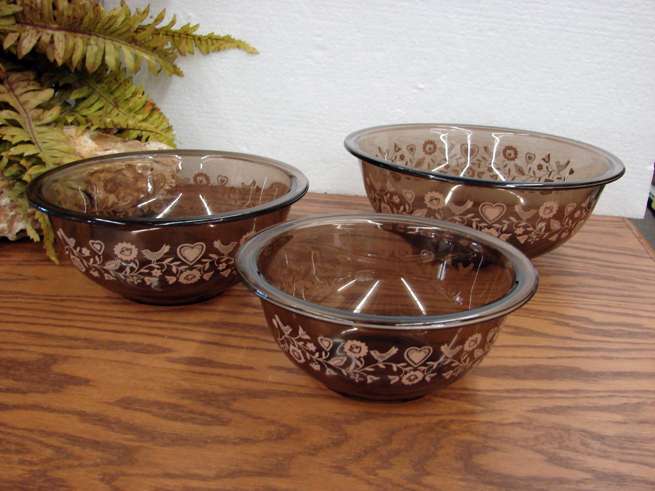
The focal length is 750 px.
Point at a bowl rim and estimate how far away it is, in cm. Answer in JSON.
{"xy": [373, 320], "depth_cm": 42.5}
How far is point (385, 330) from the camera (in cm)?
43.3
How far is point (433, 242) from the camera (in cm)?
55.9
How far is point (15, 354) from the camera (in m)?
0.533
